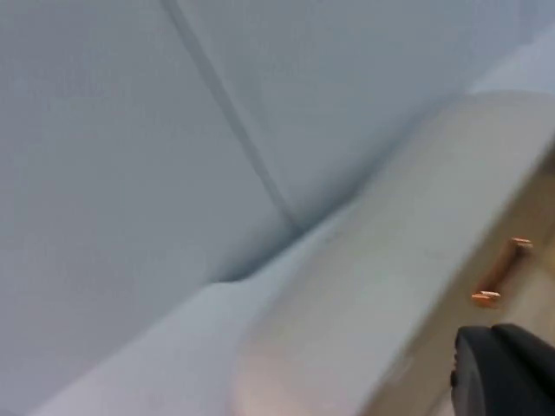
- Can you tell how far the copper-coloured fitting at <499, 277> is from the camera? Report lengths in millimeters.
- About 534 millimeters.
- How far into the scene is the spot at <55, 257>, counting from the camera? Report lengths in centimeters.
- Maybe 49.9 centimeters.
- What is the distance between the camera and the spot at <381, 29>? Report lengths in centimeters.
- 54.3 centimeters or so.
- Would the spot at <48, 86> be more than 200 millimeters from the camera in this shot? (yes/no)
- yes
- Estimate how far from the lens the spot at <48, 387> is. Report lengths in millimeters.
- Maybe 616 millimeters.
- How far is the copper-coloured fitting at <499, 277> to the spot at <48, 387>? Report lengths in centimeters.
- Straight line: 50.9 centimeters.
